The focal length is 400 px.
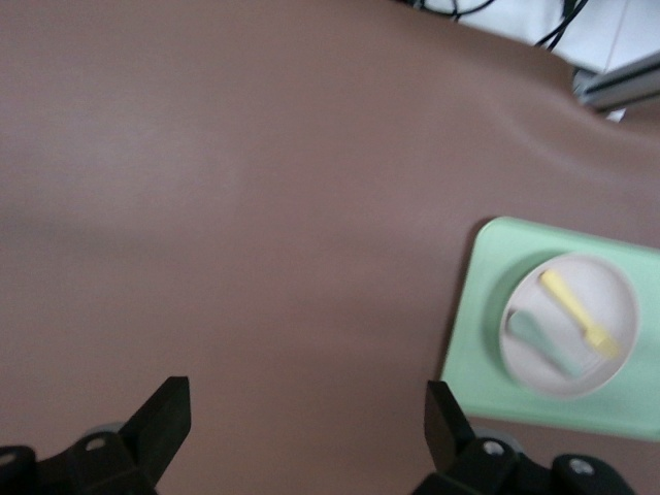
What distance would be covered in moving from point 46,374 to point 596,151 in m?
0.751

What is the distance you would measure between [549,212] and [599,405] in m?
0.288

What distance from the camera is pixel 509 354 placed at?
1.747ft

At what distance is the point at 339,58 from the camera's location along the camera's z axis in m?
0.475

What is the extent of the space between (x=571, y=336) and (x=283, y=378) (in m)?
0.393

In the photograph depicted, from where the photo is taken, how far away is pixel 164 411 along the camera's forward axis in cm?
13.0

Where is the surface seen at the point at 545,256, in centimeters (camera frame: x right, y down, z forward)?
(28.2, 0.6, 52.9)

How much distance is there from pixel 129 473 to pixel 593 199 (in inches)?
23.98

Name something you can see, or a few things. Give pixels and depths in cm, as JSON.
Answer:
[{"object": "plate", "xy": [608, 284], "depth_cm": 53.7}]

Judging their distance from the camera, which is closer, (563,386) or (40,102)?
(40,102)

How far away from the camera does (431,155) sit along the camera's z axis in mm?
502

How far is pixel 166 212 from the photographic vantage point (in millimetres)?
471

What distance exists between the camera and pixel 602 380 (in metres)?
0.541

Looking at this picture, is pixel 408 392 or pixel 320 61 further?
pixel 408 392

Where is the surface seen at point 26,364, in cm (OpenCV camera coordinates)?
(-36.4, 13.4, 47.0)

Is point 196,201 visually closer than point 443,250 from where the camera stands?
Yes

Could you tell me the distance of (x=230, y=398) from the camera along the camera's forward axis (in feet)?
1.654

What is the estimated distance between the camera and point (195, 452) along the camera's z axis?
1.660ft
